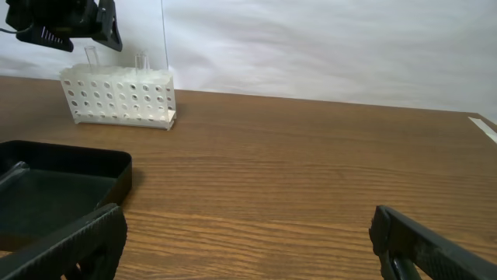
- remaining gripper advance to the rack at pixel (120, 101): 0.350 m
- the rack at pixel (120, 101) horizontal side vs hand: Left
